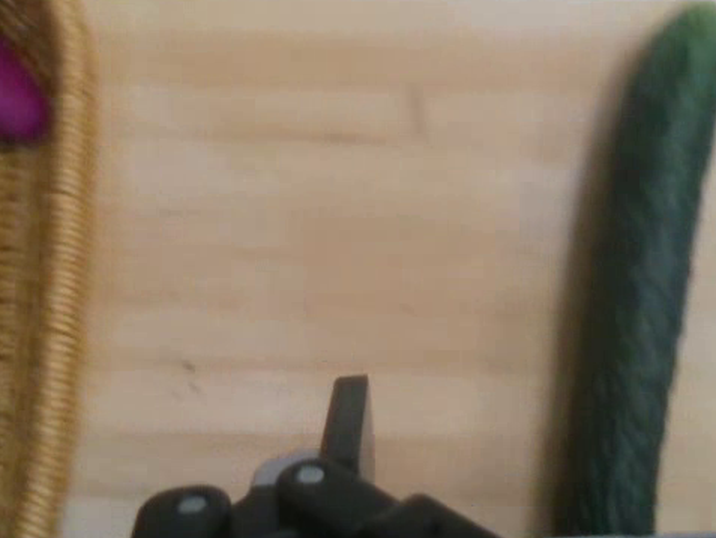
Query: Work out how far the cucumber located at (647, 287) is from the camera's viewpoint. Give it in mm. A rough figure will do. Reply in plain English.
Result: The picture puts the cucumber located at (647, 287) at a depth of 317 millimetres.
Query: How far does the spot at pixel (671, 272) lie from the point of view of this shot (mm)? A rough figure will do. Reply in plain English.
Result: Relative to the camera, the spot at pixel (671, 272) sits at a depth of 319 millimetres.
Query: Where along the depth axis is the spot at pixel (404, 447), counting from the camera (mm)? A rough figure will do. Reply in plain English.
Result: The range from the camera to the spot at pixel (404, 447) is 332 millimetres.
